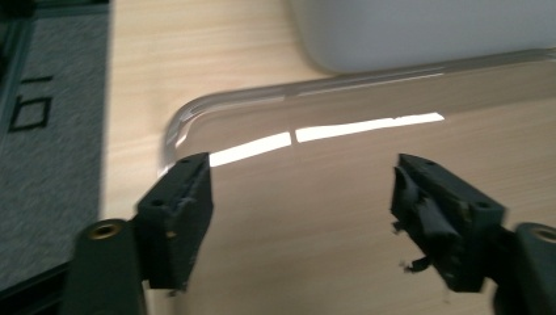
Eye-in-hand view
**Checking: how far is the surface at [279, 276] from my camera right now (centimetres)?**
About 14.8 centimetres

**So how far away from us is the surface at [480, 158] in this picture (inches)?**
About 7.1 inches

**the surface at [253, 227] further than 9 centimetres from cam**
Yes

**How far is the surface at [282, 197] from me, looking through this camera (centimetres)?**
About 16.5 centimetres

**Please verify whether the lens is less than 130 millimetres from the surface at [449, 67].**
No

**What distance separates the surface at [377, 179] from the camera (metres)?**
About 0.173 metres

